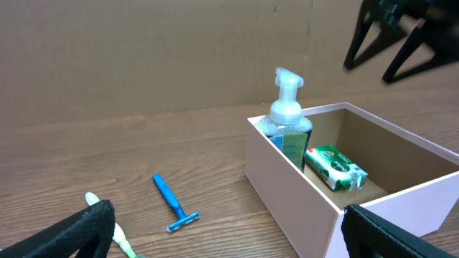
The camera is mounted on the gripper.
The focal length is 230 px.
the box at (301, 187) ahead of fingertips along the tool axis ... 0.109 m
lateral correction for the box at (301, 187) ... Right
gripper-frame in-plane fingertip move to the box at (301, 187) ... 0.070 m to the right, 0.079 m down
